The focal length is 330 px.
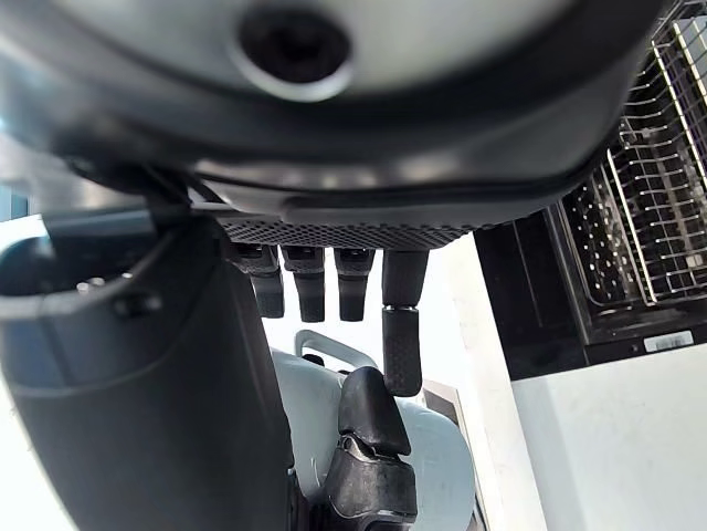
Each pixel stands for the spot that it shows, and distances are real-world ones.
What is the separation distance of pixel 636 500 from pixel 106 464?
44.8 cm

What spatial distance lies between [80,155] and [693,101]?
23.81 inches

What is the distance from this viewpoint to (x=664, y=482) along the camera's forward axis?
1.054ft

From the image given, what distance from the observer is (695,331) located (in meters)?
0.34

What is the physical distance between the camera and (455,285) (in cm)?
32.4

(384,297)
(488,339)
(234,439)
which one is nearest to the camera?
(234,439)

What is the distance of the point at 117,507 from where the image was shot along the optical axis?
5.3 cm

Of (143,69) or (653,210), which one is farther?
(653,210)

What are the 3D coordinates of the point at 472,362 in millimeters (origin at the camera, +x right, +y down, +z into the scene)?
(114, 79, 313)

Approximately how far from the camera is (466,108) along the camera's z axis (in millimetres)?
45

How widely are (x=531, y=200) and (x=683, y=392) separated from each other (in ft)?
1.43

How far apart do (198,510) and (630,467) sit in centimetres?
41.9

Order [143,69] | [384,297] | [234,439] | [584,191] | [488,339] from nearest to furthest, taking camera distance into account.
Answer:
1. [143,69]
2. [234,439]
3. [384,297]
4. [488,339]
5. [584,191]

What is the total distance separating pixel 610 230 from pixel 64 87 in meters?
0.49

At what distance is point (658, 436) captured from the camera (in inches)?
12.96

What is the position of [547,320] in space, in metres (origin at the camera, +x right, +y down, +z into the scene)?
(0.203, 0.043, 0.344)

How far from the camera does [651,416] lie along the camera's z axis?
0.33 m

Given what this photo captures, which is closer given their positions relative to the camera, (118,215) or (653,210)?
(118,215)

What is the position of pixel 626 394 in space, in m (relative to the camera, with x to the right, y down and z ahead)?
(0.278, 0.117, 0.335)

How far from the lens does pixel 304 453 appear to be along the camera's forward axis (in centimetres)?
11.9

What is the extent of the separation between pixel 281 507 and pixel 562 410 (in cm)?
34.1

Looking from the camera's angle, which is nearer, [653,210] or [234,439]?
[234,439]

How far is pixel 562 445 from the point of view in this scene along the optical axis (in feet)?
1.06
